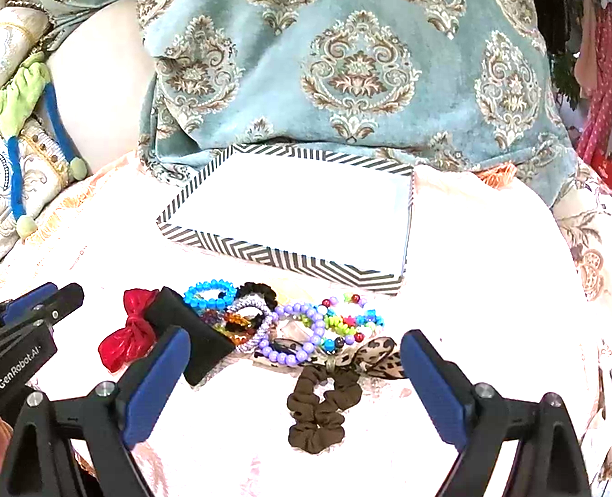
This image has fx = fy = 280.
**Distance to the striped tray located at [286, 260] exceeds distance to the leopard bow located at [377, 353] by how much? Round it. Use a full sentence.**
From the viewpoint, the striped tray located at [286, 260] is farther than the leopard bow located at [377, 353] by approximately 11 cm.

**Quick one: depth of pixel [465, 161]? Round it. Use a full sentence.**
From where the picture was taken, pixel [465, 161] is about 46 cm away.

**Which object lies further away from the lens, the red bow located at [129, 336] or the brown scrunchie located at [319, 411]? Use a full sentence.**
In this photo, of the red bow located at [129, 336] and the brown scrunchie located at [319, 411], the more distant one is the red bow.

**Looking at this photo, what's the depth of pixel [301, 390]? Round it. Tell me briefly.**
The range from the camera to pixel [301, 390] is 20 cm.

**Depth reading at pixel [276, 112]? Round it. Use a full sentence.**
The distance between the camera and pixel [276, 112] comes out to 46 cm.

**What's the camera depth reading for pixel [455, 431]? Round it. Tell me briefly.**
The camera depth at pixel [455, 431] is 6 cm.

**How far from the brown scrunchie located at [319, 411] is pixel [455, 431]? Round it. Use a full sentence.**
Between pixel [455, 431] and the brown scrunchie located at [319, 411], the distance is 15 cm.

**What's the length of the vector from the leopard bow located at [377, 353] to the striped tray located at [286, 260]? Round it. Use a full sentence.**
The actual distance between the leopard bow located at [377, 353] and the striped tray located at [286, 260] is close to 15 cm.

